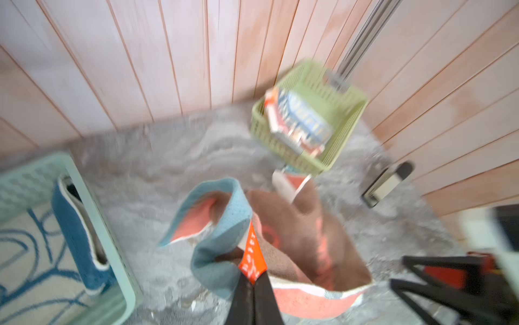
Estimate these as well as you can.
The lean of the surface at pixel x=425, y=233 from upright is 90°.
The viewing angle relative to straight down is 32°.
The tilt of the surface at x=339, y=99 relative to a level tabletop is 84°.
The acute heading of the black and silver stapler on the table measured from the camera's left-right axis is 39°.
